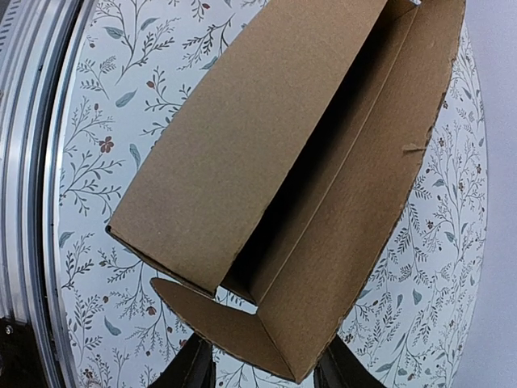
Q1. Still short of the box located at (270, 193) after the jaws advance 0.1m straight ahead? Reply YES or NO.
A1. NO

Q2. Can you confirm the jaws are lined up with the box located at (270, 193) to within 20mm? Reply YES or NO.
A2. NO

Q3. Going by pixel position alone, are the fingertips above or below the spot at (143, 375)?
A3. above

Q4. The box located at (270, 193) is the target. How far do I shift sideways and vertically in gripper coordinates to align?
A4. right by 0.004m; up by 0.034m

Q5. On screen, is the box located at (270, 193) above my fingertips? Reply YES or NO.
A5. YES

